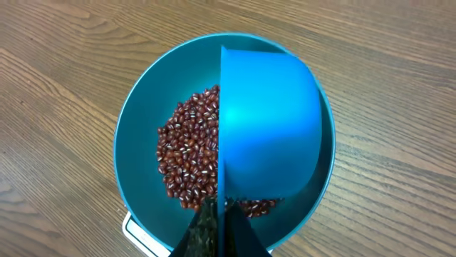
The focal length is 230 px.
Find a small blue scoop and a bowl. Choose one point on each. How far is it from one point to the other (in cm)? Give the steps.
Small blue scoop: at (269, 116), depth ≈ 10.1 cm
Bowl: at (184, 72), depth ≈ 21.5 cm
Difference in the image plane ≈ 7.4 cm
Depth difference = 21.5 - 10.1 = 11.4 cm
Straight-line distance = √(difference in the image plane² + depth difference²) = √(7.4² + 11.4²) = 13.6 cm
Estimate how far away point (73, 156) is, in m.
0.319
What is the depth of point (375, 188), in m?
0.226
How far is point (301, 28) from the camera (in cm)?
28.2
